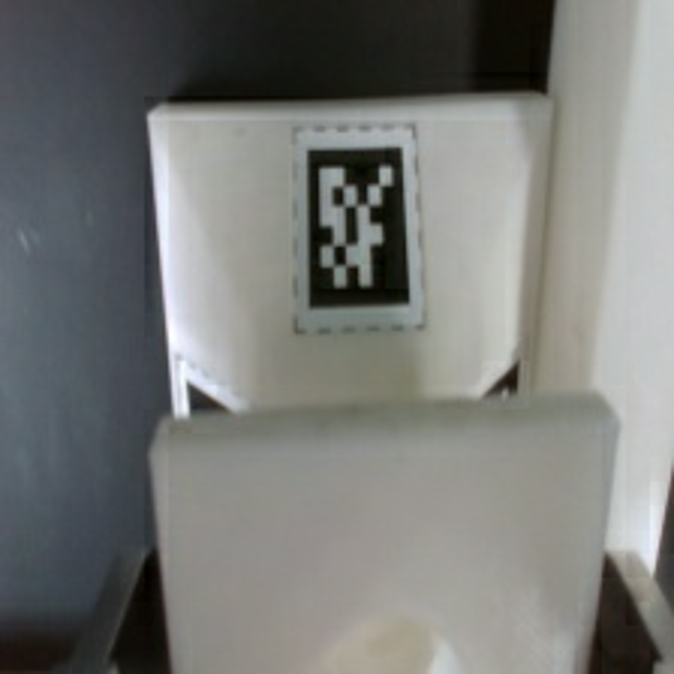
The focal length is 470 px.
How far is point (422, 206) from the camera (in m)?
0.106
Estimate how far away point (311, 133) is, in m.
0.105
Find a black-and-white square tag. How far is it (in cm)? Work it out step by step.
Pixel: (359, 254)
Edge pixels: (299, 231), (416, 226)
Apparent size = √((416 − 299)² + (231 − 226)²) = 117 px
True size ≈ 2.6 cm
Depth = focal length × true size / apparent size = 470 × 2.6 / 117 = 10.4 cm
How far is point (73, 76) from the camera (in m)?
0.102
